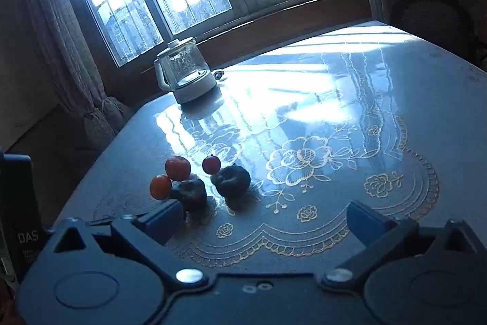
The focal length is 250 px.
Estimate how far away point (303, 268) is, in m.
0.196
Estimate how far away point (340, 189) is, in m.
0.253
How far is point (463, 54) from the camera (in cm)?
94.2
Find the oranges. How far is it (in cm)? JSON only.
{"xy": [159, 186], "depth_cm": 34.4}
